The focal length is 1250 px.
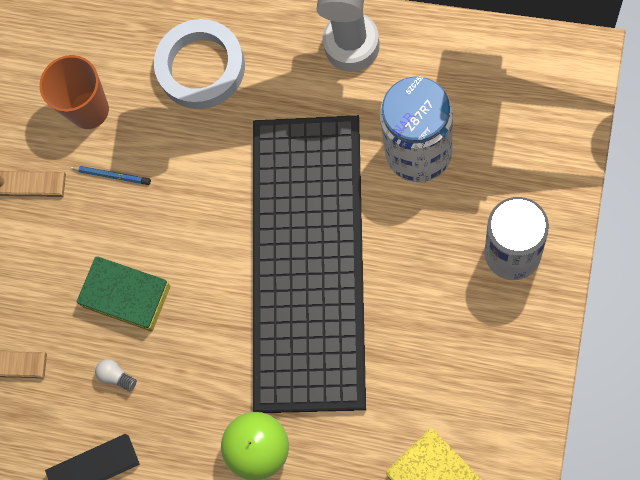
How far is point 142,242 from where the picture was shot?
152.1cm

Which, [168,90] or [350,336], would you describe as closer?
[350,336]

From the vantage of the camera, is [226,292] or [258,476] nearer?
[258,476]

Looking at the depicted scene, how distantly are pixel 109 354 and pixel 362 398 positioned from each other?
307 millimetres

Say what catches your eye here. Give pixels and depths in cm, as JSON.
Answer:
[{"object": "can", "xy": [515, 238], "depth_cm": 135.1}, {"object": "keyboard", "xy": [308, 266], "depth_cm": 147.5}]

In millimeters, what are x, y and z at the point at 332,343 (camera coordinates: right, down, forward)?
(14, 120, 1447)

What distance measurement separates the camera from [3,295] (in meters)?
1.521

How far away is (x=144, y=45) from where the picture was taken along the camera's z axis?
1.592m

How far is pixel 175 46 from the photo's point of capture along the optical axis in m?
1.568

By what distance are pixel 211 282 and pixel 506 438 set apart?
0.391m

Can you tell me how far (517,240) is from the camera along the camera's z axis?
1.350m

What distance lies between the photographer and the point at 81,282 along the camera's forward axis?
1515 mm

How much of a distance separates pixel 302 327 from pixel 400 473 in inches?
8.02

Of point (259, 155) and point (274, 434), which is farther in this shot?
point (259, 155)

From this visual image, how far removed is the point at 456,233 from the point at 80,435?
19.74 inches

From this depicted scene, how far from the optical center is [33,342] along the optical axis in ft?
4.925

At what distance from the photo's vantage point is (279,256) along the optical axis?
148.2 centimetres

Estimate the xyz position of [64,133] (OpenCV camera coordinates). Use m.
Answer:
(-0.320, -0.133, 1.570)
